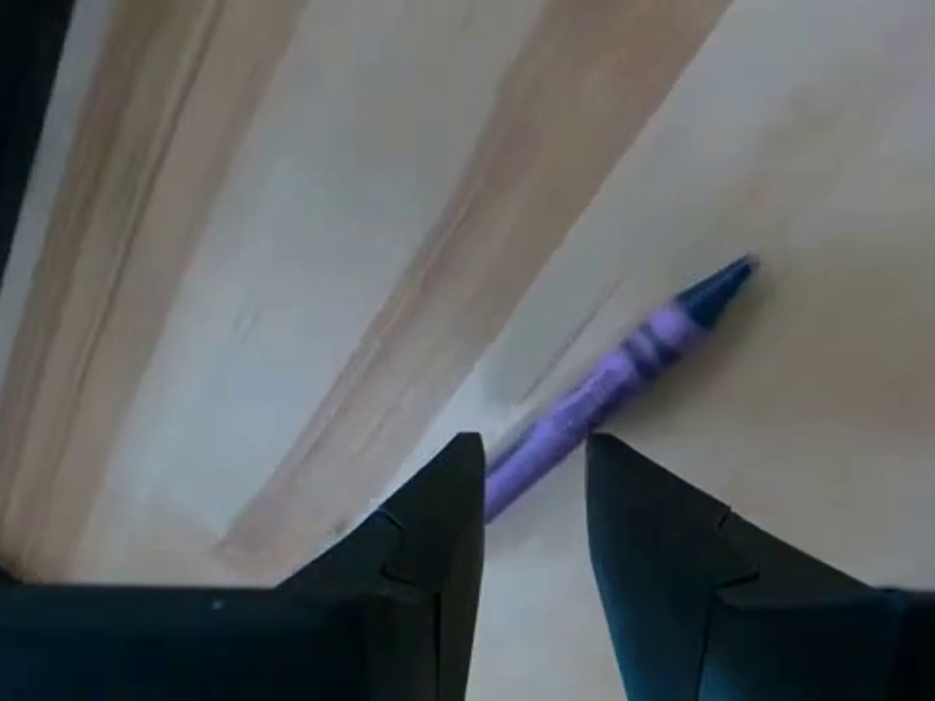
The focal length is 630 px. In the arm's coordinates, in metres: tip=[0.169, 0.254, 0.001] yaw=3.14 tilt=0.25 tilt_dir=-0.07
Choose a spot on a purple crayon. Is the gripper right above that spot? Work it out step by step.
Purple crayon: pixel (667, 337)
Where the gripper would land: (547, 449)
Error right in the image ≈ 0.019 m
Error up in the image ≈ 0.023 m
Image right, in the arm's axes = (cos(yaw), sin(yaw)) = (cos(3.14), sin(3.14)) = (-1.000, 0.002)
Image up, in the arm's axes = (-sin(yaw), cos(yaw)) = (-0.002, -1.000)
Move = error right · image right + error up · image up = 0.019 · (-1.000, 0.002) + 0.023 · (-0.002, -1.000) = (-0.019, -0.023) m
Goal = tip + move = (0.169, 0.254) + (-0.019, -0.023) = (0.150, 0.231) m
Length of the move = √((-0.019)² + (-0.023)²) = 0.030 m
Lined up (within 0.02 m)? 0.030 ≥ 0.02, so no
